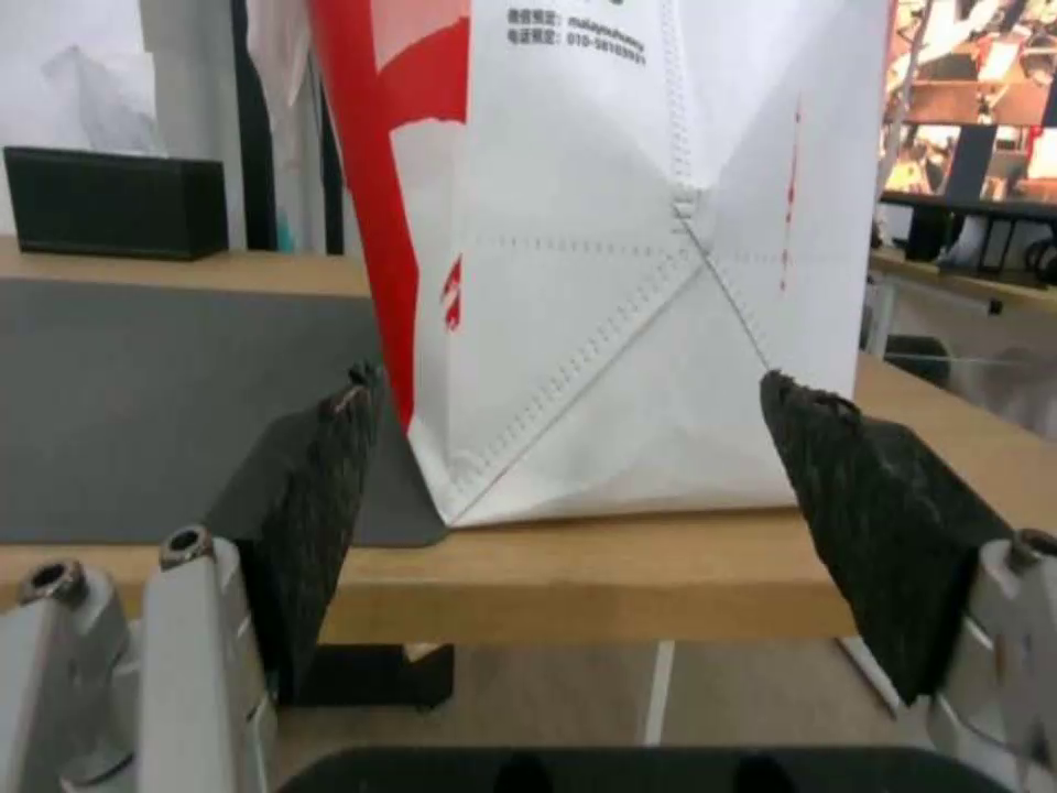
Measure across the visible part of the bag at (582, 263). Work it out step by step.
Real size: about 22.9 cm
Edges: (367, 263), (865, 263)
Size in the image = 865 - 367 = 498 px
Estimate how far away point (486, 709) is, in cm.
120.8
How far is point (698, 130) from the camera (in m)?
0.217
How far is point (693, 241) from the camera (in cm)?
22.1
